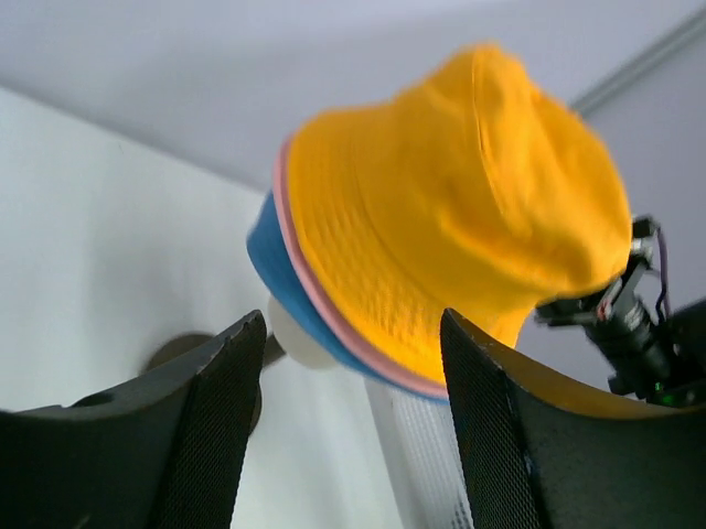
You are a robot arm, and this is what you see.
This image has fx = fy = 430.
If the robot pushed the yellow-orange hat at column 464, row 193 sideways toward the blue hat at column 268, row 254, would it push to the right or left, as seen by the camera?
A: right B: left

B: left

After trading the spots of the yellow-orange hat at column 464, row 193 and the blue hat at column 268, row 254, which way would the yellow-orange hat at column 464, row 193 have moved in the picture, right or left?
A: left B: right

A: left

